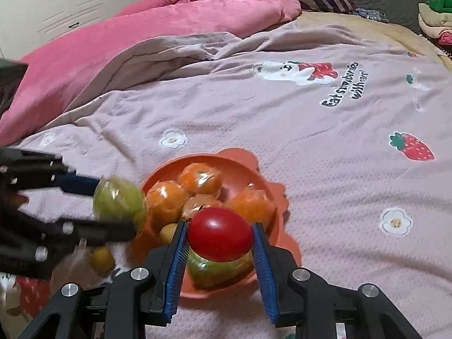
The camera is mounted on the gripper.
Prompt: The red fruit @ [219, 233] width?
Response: 3.2cm

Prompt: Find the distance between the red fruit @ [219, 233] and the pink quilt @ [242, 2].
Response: 80.7cm

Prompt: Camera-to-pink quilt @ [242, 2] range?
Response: 64.3cm

